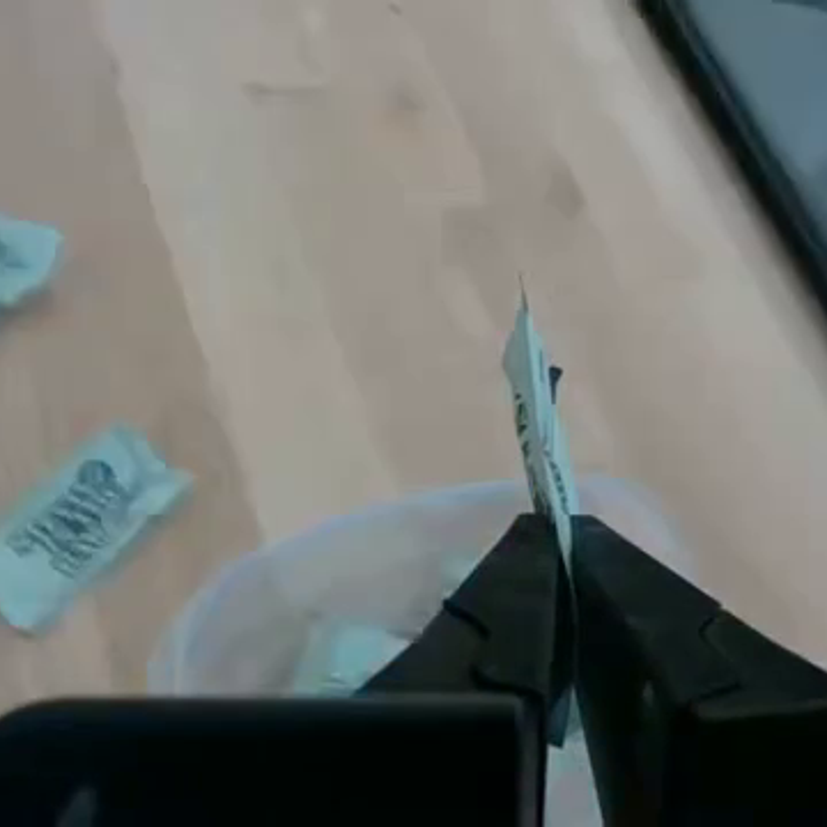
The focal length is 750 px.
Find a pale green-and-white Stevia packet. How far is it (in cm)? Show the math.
Location: (72, 527)
Endpoints: (39, 485), (113, 564)
Apparent span = √((113 - 39)² + (564 - 485)²) = 108 px
True span ≈ 2.8 cm
Distance from the camera = focal length × true span / apparent span = 750 × 2.8 / 108 = 19.4 cm
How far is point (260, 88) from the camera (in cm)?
28.8
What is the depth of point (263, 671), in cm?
19.6
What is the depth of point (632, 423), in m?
0.284
